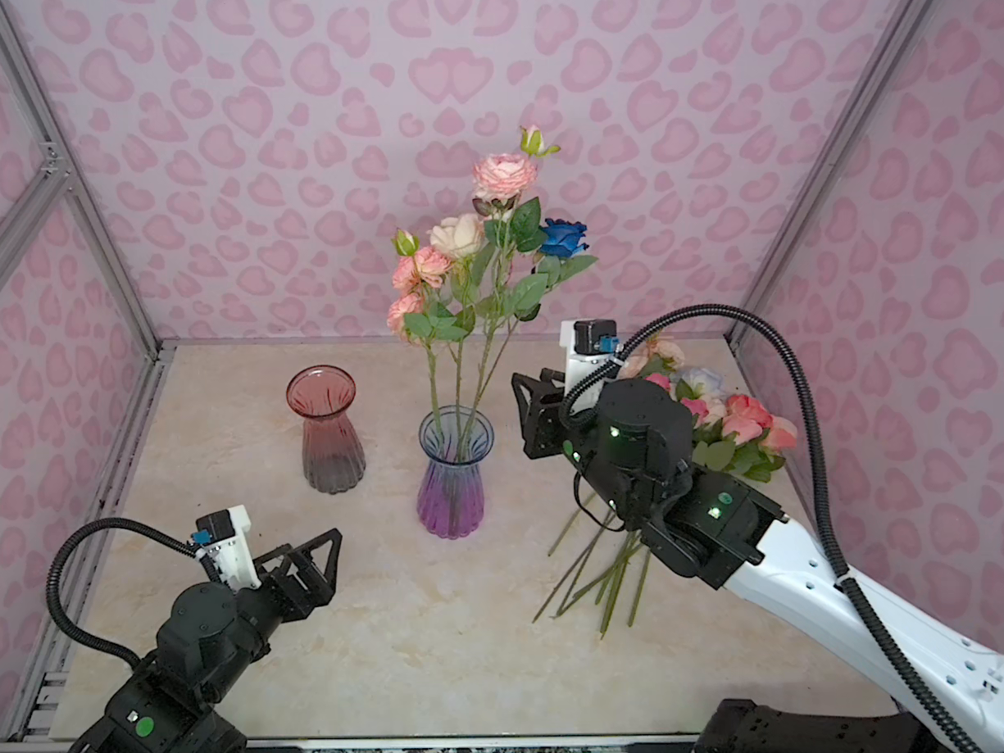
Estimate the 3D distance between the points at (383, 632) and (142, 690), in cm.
37.1
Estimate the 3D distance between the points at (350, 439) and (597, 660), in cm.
47.0
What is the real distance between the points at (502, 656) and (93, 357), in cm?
84.1
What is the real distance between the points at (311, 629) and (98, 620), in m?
0.315
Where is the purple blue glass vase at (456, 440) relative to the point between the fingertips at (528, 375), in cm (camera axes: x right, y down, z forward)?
-6.8, 8.7, 17.7
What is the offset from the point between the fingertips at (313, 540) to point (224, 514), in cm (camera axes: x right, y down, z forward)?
-8.3, -4.8, -8.4
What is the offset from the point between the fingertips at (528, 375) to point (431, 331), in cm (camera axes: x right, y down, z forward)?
-10.7, -5.7, 6.8
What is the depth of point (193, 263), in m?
1.129
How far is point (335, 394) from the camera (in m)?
0.915
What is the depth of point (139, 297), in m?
1.185
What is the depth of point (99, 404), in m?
1.100
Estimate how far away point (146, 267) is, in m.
1.132
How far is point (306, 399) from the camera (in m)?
0.899
